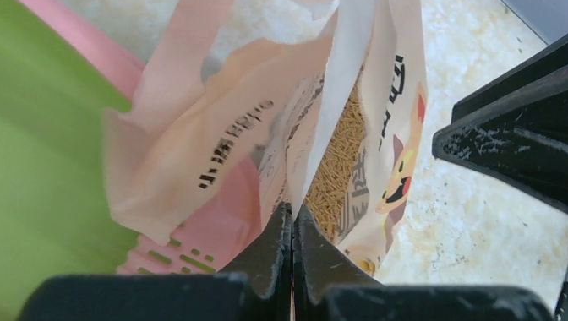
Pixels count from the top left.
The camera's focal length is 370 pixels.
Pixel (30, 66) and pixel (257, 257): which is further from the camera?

Looks like pixel (30, 66).

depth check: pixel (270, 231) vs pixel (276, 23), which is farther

Probably pixel (276, 23).

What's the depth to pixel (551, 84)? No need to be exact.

Close to 11 cm.

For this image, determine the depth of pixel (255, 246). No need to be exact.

10 cm, roughly.

